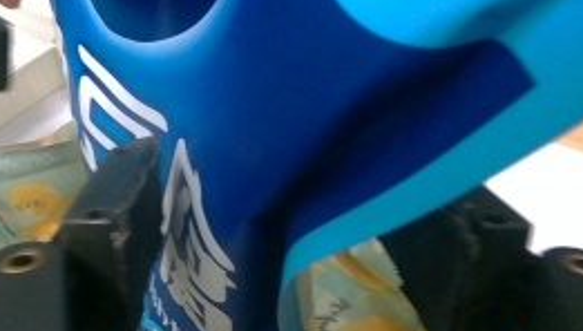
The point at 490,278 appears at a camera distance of 7.7 centimeters.
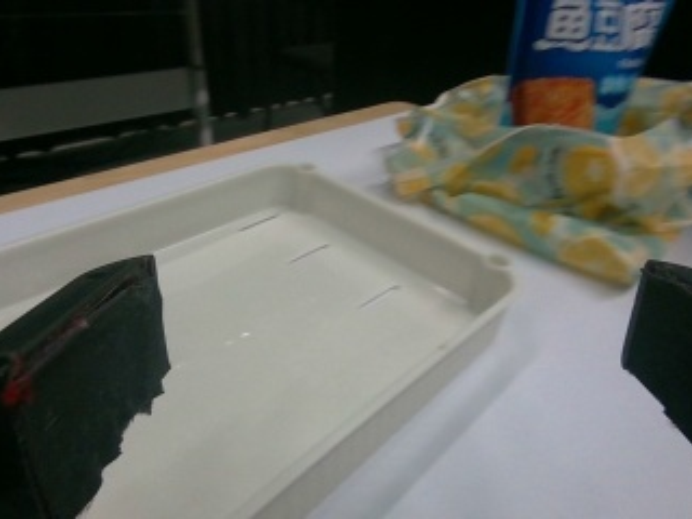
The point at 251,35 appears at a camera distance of 225.8 centimeters.
